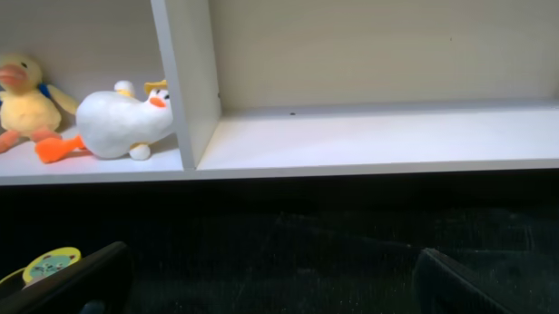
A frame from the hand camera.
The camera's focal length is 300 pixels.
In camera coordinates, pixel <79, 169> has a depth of 32.2 cm.
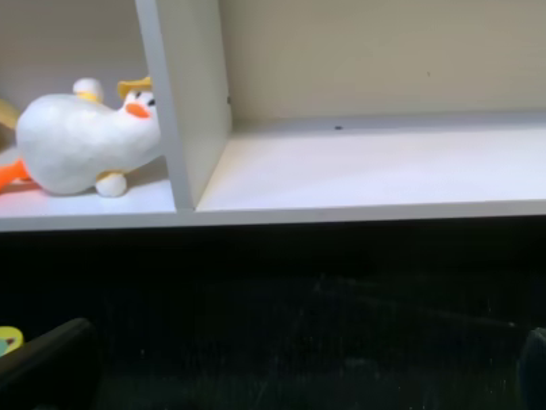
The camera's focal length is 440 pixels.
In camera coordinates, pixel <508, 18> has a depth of 40.7 cm.
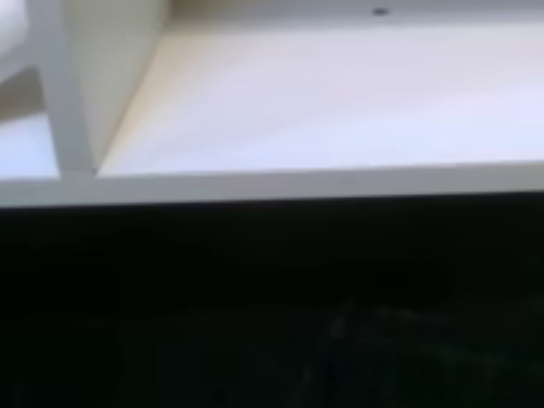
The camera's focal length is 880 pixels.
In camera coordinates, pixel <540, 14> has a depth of 42.2 cm.
